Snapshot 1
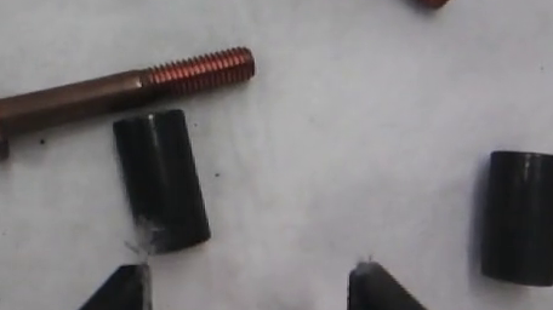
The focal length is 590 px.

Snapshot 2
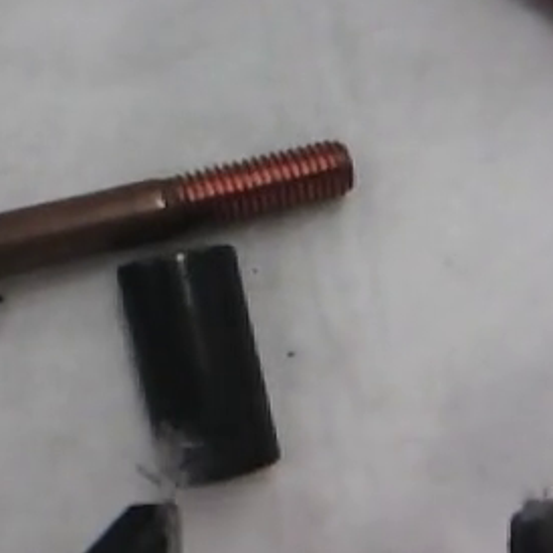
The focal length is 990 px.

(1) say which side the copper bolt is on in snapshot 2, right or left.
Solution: Left.
